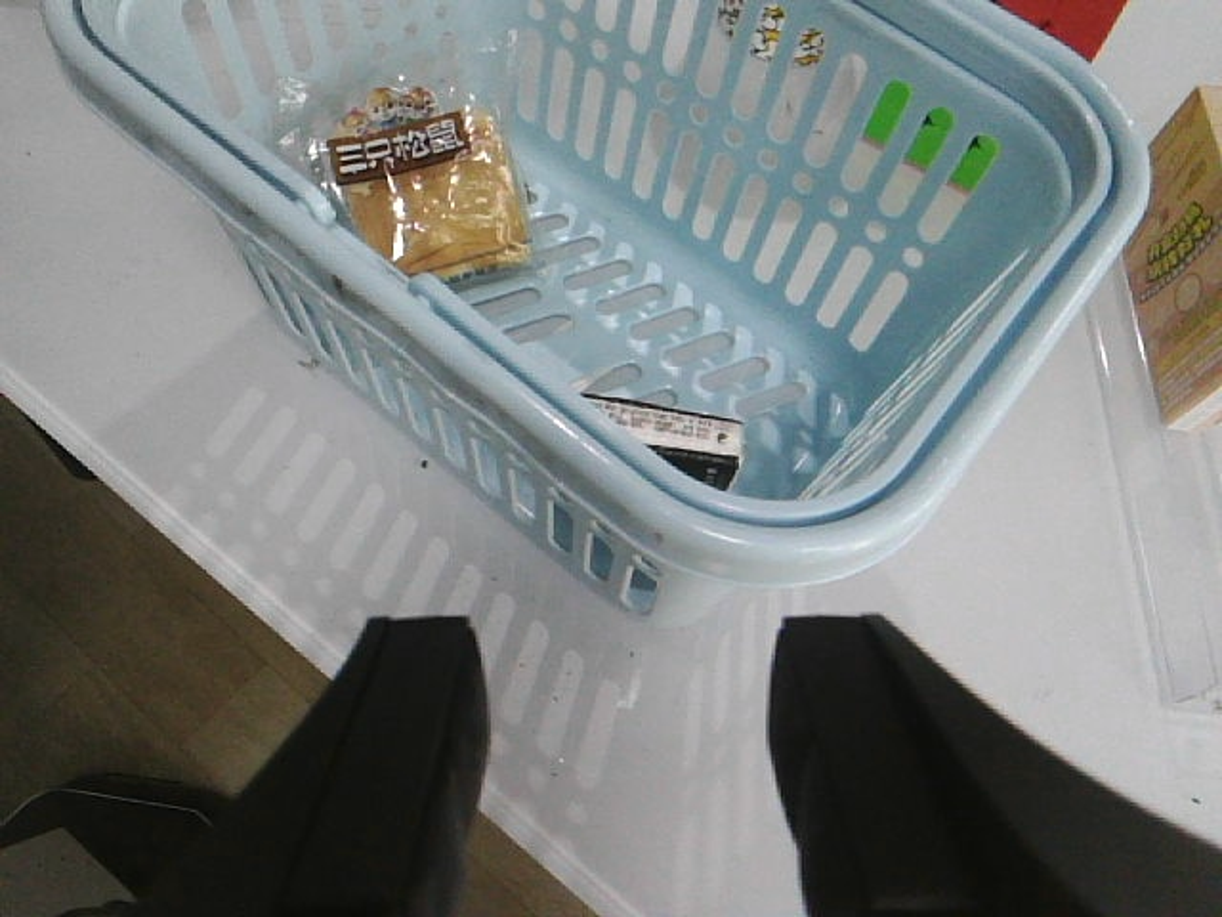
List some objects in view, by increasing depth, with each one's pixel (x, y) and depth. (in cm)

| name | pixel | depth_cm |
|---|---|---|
| brown snack packet | [426, 190] | 41.4 |
| light blue plastic basket | [797, 268] | 44.1 |
| clear plastic tray | [1171, 482] | 46.5 |
| brown cardboard box | [1173, 260] | 47.5 |

